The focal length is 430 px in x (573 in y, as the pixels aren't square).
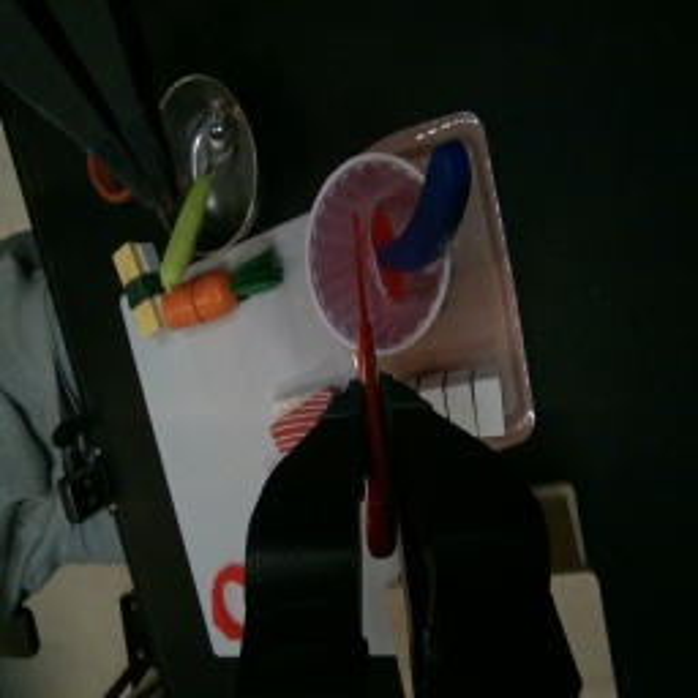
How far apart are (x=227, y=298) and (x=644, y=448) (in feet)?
1.283

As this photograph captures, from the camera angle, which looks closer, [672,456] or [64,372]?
[672,456]

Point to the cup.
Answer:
(369, 260)

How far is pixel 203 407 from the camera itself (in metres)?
0.493

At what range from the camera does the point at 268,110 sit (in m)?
0.416

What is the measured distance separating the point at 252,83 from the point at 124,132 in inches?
10.85

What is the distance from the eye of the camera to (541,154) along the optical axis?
1.140 ft

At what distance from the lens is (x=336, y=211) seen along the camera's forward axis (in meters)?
0.324

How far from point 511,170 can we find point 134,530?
1.815 ft

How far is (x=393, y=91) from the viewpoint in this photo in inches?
14.83

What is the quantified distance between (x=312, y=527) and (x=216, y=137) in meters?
0.414

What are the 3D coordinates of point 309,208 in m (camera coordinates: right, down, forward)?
(-0.041, -0.102, 0.417)

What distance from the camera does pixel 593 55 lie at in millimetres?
327

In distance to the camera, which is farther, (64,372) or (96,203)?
(64,372)

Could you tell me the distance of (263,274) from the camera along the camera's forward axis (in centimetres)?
41.4

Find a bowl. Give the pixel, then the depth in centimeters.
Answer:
(205,124), 42.1 centimeters

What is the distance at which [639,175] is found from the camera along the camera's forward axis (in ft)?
1.076

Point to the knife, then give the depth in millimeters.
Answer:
(372, 413), 121 millimeters

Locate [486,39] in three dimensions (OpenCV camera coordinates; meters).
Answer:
(0.111, -0.190, 0.348)
